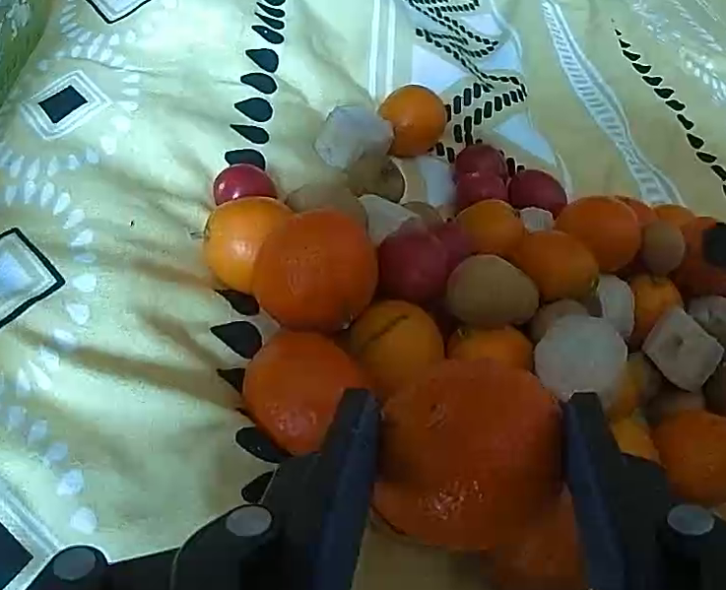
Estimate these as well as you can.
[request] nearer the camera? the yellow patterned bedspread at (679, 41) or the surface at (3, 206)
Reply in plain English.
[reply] The surface at (3, 206) is closest.
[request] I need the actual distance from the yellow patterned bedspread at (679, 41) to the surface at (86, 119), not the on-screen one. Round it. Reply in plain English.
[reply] I'd say 0.53 m.
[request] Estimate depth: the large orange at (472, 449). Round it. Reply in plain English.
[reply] About 0.10 m from the camera.
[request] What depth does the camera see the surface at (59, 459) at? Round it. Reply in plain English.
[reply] Approximately 0.16 m.
